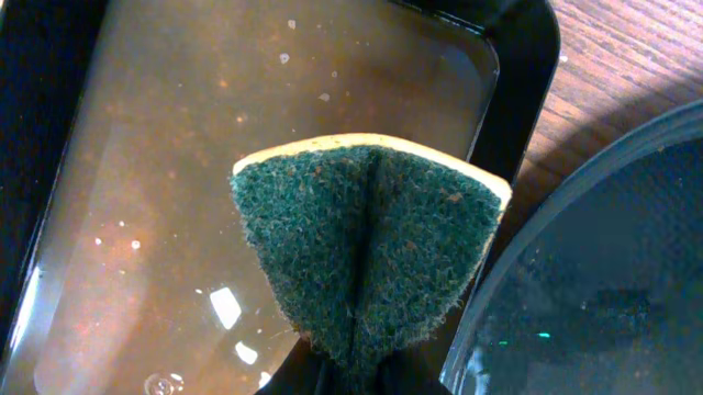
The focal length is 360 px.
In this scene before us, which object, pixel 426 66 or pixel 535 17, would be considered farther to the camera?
pixel 426 66

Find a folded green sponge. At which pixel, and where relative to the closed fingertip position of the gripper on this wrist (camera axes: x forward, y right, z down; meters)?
(368,241), offset (-0.023, 0.004, -0.025)

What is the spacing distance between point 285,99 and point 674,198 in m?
0.194

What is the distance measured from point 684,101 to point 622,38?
47 millimetres

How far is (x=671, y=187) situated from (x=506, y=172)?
0.097m

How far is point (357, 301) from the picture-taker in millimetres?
72

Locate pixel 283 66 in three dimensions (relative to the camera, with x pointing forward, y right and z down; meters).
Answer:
(0.158, -0.031, -0.058)

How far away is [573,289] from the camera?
0.586ft

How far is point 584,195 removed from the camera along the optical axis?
17.0 centimetres

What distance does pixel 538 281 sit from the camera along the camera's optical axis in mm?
176

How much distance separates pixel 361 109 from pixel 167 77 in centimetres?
8.6

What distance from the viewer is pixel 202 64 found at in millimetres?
155

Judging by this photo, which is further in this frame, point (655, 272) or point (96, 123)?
point (655, 272)

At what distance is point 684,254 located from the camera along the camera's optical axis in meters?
0.179

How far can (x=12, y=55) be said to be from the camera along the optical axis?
118 millimetres

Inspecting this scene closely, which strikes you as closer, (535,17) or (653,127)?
(535,17)

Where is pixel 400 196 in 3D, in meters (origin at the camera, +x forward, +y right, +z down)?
(0.068, 0.009, 0.000)

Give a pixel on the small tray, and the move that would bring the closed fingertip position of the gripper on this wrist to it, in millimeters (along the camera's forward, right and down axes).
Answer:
(516, 66), offset (56, 70, -90)

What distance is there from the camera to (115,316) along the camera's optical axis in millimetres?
163
